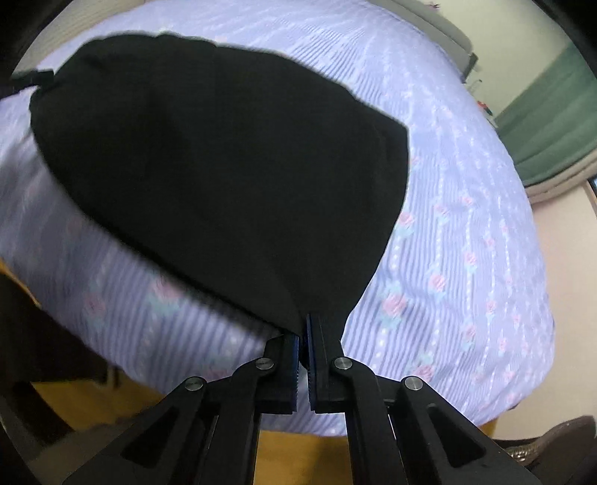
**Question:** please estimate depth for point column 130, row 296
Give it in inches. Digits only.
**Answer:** 4

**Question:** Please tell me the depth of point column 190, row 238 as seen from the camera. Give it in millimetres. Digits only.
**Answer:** 117

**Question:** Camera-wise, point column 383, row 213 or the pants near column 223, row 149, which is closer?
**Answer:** pants near column 223, row 149

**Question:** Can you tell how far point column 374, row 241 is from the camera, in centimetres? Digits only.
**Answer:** 16

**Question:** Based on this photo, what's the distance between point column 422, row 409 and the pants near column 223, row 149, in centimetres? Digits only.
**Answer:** 17

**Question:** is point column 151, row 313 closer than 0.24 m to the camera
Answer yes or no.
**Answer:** yes

